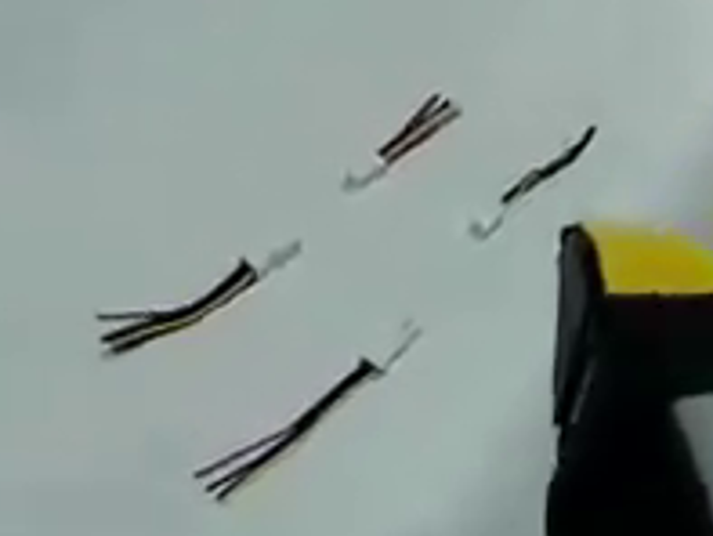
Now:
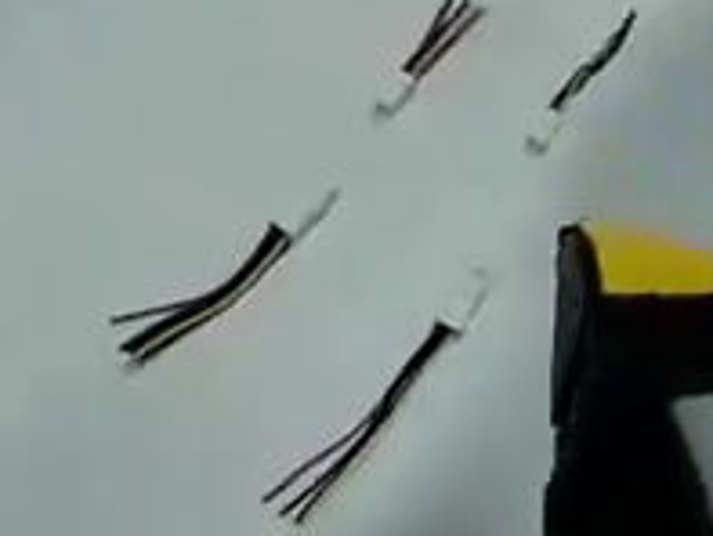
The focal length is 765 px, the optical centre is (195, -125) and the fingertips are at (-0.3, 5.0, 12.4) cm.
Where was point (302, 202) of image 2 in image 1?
[269, 244]
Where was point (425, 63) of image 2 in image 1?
[398, 150]
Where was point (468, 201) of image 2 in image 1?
[413, 267]
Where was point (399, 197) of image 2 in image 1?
[355, 255]
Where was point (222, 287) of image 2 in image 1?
[194, 304]
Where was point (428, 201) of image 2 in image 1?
[378, 261]
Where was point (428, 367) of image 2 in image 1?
[349, 395]
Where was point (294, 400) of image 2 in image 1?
[235, 403]
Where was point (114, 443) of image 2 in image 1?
[84, 419]
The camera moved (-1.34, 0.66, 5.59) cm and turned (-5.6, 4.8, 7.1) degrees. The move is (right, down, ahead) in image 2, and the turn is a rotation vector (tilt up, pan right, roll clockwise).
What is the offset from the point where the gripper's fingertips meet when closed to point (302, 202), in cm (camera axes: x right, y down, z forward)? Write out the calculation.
Same point in image 1: (269, 244)
Lens distortion: too large to triangulate
Depth by eye ~ 25.3 cm
Right of the camera ~ 3.8 cm
Down from the camera ~ 11.6 cm
Offset = (right, down, depth) - fingertips = (3.8, 11.6, 25.3) - (-0.3, 5.0, 12.4) = (4.1, 6.6, 12.9) cm
Between the fingers? no
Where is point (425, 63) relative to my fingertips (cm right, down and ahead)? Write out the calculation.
Same point in image 1: (398, 150)
Lens distortion: too large to triangulate
Depth by eye ~ 30.4 cm
Right of the camera ~ 9.6 cm
Down from the camera ~ 7.9 cm
Offset = (right, down, depth) - fingertips = (9.6, 7.9, 30.4) - (-0.3, 5.0, 12.4) = (9.9, 2.9, 18.0) cm
Between the fingers? no
